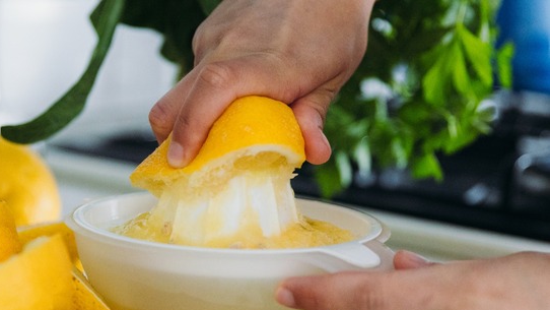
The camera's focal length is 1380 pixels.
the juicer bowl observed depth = 530 mm
